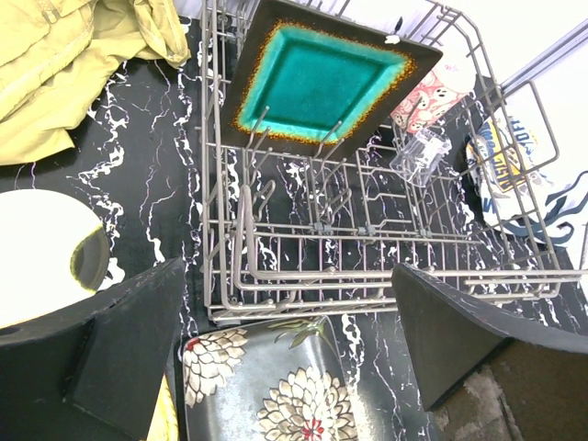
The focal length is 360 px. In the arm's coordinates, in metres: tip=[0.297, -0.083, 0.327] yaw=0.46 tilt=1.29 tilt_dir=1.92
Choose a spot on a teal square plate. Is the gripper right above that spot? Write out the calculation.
Teal square plate: at (319, 69)
Spot straight below the gripper: (193, 335)
Gap right in the picture ~ 0.080 m
Gap up in the picture ~ 0.271 m
Picture right, in the arm's axes = (cos(yaw), sin(yaw)) = (cos(0.46), sin(0.46)) = (0.896, 0.444)
Picture up, in the arm's axes = (-sin(yaw), cos(yaw)) = (-0.444, 0.896)
Move = gap right * picture right + gap up * picture up = 0.080 * (0.896, 0.444) + 0.271 * (-0.444, 0.896) = (-0.049, 0.278) m
Goal = tip + move = (0.297, -0.083) + (-0.049, 0.278) = (0.248, 0.195) m
Distance to move = sqrt((-0.049)**2 + 0.278**2) = 0.282 m
Lined up (within 0.02 m)? 0.282 >= 0.02, so no
